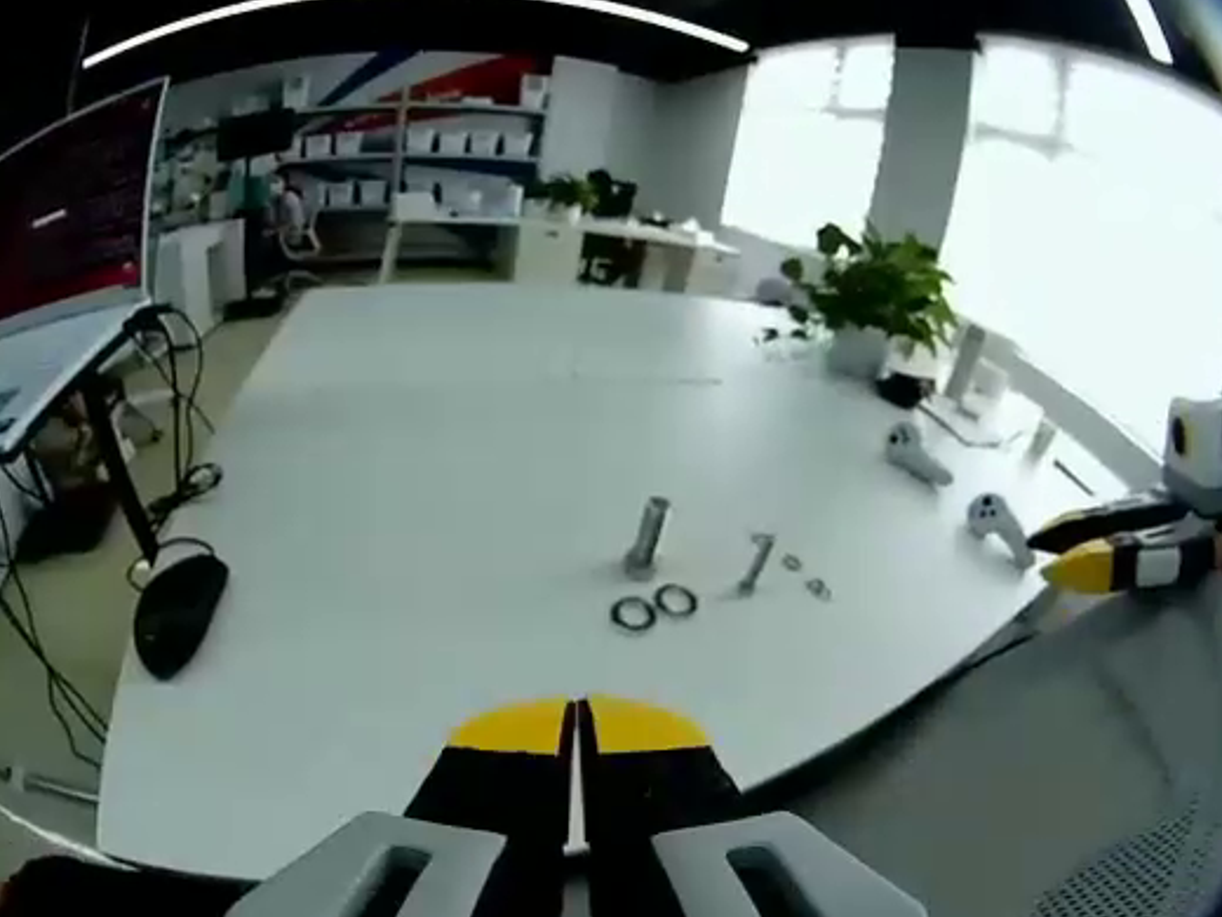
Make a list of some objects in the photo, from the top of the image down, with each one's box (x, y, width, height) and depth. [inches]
1. green potted plant: [533, 174, 64, 49], 124.3 in
2. green potted plant: [780, 223, 176, 156], 33.8 in
3. white vr controller: [886, 421, 68, 66], 24.4 in
4. metal bolt: [623, 496, 47, 85], 15.6 in
5. black computer mouse: [134, 555, 94, 125], 10.2 in

